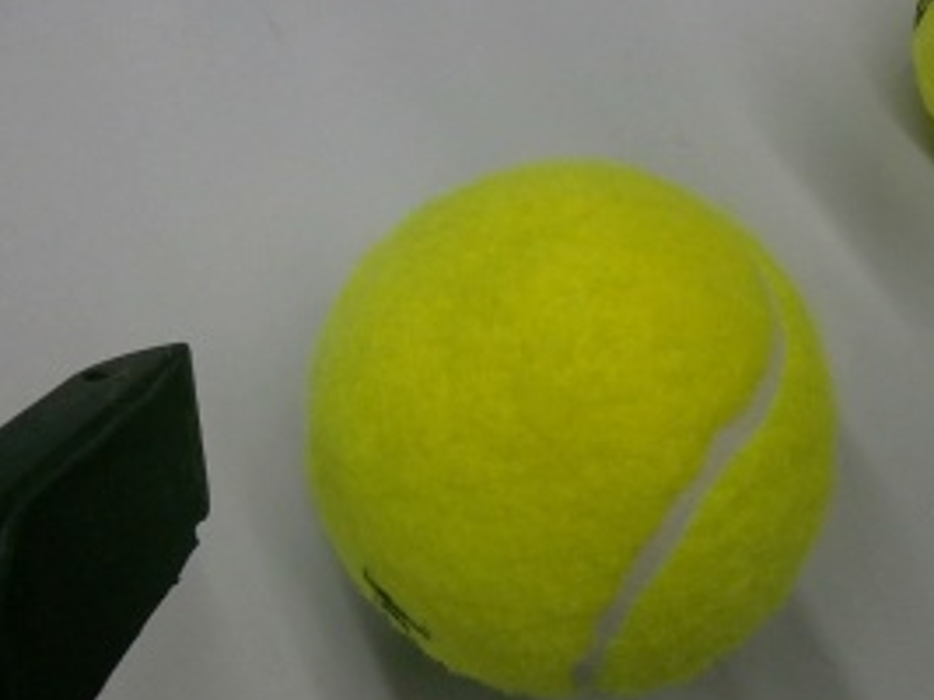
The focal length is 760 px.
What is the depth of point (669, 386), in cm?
7.0
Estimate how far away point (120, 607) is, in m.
0.071
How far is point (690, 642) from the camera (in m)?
0.077
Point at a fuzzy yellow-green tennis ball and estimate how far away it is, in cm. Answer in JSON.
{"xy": [571, 393], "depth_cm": 6.9}
